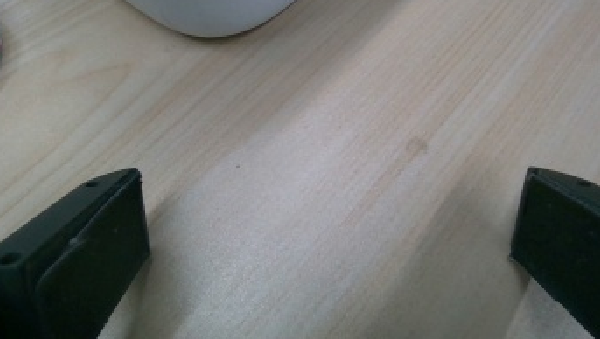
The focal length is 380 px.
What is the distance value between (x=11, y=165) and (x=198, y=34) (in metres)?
0.066

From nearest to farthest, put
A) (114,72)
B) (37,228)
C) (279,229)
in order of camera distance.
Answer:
(37,228)
(279,229)
(114,72)

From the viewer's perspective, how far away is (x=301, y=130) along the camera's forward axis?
0.370 ft

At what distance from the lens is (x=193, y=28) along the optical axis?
4.54 inches

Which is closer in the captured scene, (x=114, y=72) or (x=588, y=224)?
(x=588, y=224)

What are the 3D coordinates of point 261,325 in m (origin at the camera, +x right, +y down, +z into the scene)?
(-0.009, 0.037, 0.090)

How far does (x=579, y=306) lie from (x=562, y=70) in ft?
0.287

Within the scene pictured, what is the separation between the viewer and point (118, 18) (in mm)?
130

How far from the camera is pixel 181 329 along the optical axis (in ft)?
0.293

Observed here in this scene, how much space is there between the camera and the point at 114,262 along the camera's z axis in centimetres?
7.3

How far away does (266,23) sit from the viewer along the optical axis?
13.0cm

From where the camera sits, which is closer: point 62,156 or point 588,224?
point 588,224

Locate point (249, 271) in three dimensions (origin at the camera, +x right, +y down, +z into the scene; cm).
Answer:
(-1.3, 2.5, 9.5)

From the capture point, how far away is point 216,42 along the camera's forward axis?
0.414 ft

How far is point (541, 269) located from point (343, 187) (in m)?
0.048

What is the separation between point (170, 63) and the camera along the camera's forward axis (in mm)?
122

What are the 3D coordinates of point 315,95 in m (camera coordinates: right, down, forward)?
(0.005, -0.023, 0.118)

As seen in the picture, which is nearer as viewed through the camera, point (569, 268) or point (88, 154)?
point (569, 268)

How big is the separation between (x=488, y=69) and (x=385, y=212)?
0.207 ft

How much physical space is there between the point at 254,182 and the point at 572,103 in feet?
0.336

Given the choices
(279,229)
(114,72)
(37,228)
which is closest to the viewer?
(37,228)

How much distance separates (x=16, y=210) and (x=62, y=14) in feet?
0.239

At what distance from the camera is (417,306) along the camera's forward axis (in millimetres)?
93
